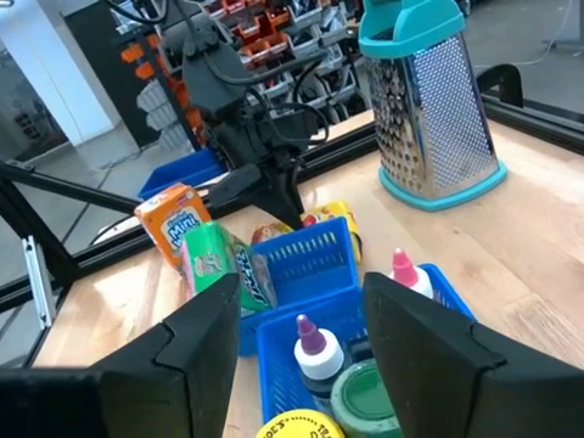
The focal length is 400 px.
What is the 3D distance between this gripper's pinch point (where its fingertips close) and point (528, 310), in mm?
284

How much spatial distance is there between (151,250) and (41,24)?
4.883 meters

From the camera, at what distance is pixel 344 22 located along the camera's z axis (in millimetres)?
2049

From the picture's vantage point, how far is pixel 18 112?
4.412 m

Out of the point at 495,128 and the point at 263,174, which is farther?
the point at 495,128

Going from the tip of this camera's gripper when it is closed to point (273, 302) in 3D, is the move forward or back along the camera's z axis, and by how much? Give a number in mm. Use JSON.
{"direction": "forward", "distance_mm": 268}

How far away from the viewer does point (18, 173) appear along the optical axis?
556 millimetres

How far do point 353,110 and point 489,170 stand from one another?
1914 millimetres

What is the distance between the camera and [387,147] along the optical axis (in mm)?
506

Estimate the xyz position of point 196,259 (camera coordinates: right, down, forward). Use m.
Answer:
(-0.079, 0.034, 0.319)

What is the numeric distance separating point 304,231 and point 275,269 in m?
0.054

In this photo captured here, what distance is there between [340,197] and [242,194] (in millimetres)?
190

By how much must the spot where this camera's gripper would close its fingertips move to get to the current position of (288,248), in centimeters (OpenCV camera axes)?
(-0.6, 1.4, 32.0)

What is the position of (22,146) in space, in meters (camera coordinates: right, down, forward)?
(-3.319, -0.893, 4.551)

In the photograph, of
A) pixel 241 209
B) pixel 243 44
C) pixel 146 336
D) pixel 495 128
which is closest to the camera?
pixel 146 336

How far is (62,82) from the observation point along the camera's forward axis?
4.441 meters

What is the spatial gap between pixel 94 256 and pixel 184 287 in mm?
267

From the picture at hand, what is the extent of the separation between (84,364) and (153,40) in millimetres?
2343

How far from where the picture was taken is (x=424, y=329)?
74 mm

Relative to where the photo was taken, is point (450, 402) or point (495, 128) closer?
point (450, 402)

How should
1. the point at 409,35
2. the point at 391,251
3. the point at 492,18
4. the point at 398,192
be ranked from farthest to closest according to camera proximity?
the point at 492,18 → the point at 398,192 → the point at 391,251 → the point at 409,35

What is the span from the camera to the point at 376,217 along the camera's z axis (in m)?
0.499

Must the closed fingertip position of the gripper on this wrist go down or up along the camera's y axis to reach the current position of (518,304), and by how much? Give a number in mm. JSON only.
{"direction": "down", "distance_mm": 50}

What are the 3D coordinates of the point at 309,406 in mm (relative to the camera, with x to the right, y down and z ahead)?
(14, 149, 310)

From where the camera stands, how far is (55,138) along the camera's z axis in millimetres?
4628

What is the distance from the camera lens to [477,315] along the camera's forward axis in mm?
333
